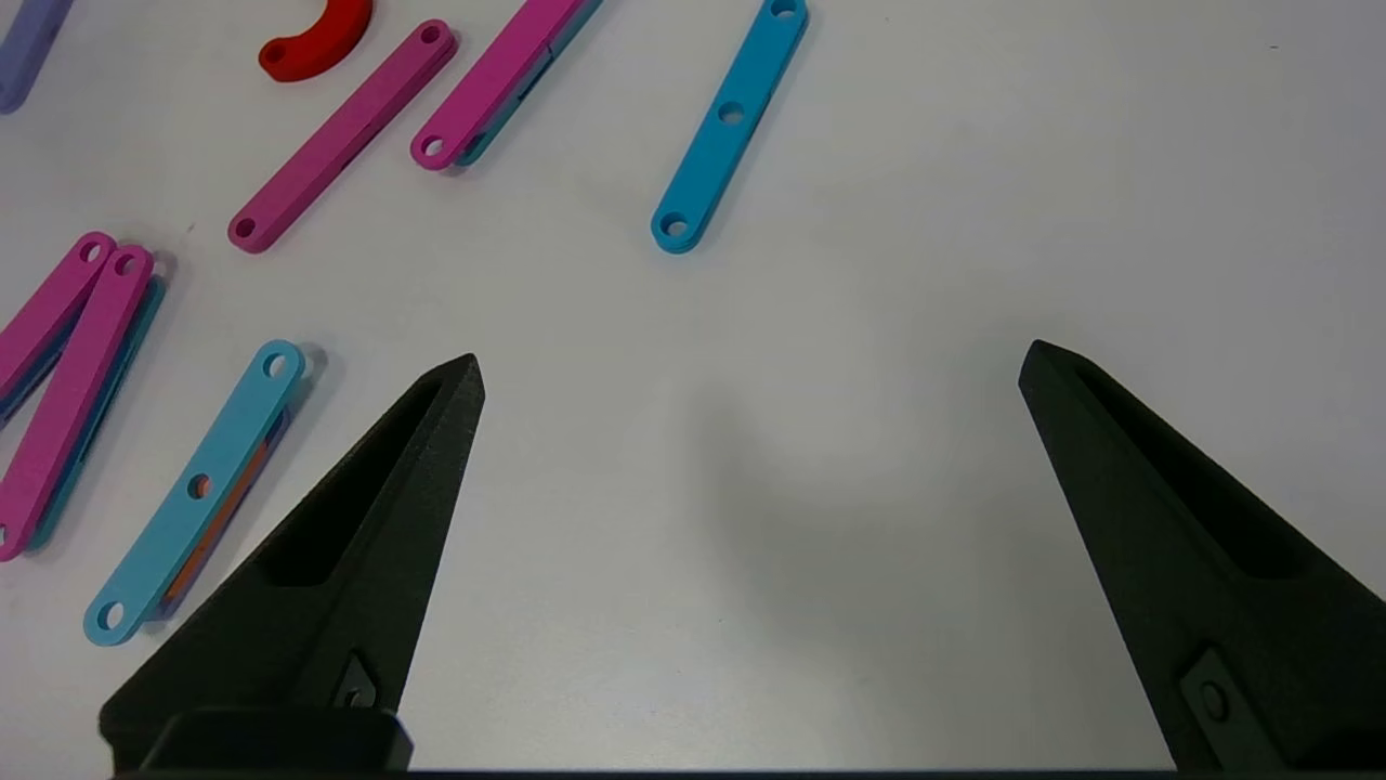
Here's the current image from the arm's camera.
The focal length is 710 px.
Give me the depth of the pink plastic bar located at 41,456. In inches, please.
10.4 inches.
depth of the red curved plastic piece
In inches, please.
12.2 inches.
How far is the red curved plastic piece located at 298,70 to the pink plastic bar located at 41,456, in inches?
7.4 inches.
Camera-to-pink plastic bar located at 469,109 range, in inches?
10.9 inches.
